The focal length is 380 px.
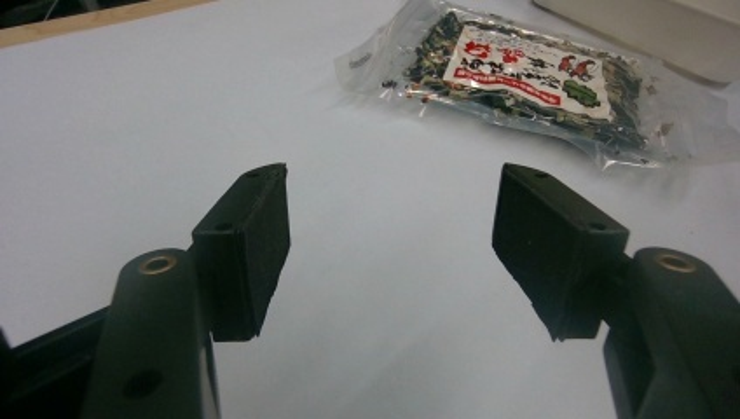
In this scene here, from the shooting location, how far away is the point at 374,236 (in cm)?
19.8

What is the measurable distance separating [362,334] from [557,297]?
0.322 feet

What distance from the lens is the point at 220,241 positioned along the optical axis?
0.07m

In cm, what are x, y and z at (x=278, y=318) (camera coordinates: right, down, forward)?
(-4.0, 4.7, 16.4)

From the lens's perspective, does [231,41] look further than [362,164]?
Yes

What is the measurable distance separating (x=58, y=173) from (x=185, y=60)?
127 mm

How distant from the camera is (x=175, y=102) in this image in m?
0.25

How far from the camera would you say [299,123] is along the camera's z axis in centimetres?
25.1

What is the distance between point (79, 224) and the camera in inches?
7.29

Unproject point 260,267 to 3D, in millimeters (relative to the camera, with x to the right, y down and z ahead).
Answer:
(-24, 13, 84)

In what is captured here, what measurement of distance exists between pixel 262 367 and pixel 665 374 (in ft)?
0.44

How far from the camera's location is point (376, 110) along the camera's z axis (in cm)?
26.7

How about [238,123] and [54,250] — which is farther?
[238,123]

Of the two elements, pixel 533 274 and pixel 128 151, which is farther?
pixel 128 151

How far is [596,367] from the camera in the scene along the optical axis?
6.46 inches

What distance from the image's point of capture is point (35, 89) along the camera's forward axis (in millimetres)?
247

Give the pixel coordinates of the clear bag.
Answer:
(522,84)

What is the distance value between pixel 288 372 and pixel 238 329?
8.1 centimetres
